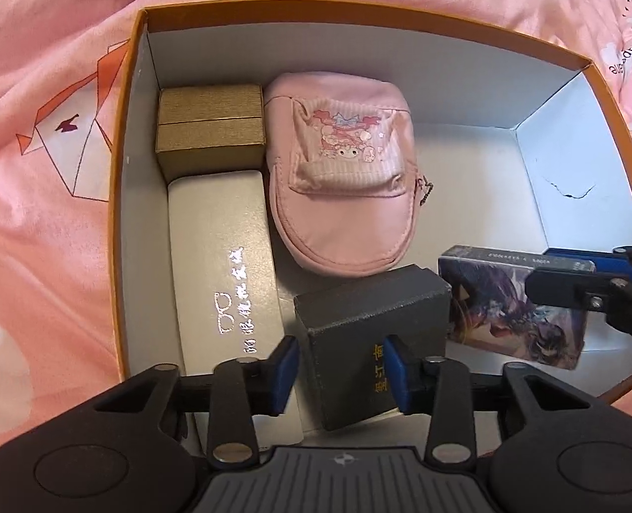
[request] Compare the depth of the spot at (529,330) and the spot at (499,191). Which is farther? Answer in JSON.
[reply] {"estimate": "spot at (499,191)"}
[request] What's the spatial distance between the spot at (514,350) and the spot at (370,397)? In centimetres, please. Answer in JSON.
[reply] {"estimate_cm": 8}
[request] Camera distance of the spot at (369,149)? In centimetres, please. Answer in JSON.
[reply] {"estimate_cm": 20}
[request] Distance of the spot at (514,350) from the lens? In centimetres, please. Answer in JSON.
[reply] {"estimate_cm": 18}
